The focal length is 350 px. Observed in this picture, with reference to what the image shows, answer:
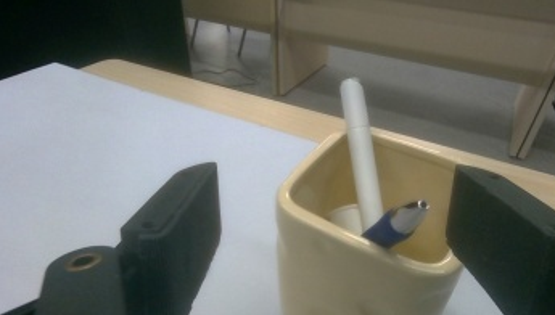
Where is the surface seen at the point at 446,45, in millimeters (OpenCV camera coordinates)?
(717, -475, 1436)

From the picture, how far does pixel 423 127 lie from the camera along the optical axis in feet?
5.804

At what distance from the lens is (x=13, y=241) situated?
28.5cm

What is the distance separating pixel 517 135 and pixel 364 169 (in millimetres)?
1709

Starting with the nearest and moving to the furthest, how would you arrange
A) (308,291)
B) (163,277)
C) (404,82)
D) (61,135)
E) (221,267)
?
(163,277), (308,291), (221,267), (61,135), (404,82)

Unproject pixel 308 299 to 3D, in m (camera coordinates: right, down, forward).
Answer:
(0.016, 0.072, 0.174)

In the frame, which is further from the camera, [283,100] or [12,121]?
[283,100]

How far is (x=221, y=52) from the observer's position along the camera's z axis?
2494 millimetres

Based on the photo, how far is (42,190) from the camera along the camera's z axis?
1.092 ft

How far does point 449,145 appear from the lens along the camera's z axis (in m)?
1.640

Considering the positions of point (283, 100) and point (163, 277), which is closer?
point (163, 277)

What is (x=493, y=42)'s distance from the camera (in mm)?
1340

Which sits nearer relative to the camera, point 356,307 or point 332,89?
point 356,307

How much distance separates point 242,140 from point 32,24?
1.056m

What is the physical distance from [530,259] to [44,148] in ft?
1.439

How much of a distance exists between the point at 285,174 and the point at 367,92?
72.61 inches

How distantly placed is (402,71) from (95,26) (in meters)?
1.828

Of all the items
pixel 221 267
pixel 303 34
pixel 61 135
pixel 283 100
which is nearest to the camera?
pixel 221 267

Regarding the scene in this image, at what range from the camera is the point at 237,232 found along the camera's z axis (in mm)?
287

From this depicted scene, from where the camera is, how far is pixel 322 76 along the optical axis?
2195 mm

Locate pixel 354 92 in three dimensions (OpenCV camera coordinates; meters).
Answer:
(0.044, -0.037, 0.195)

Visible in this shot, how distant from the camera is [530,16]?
4.017 feet

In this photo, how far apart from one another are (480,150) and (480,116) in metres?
0.350
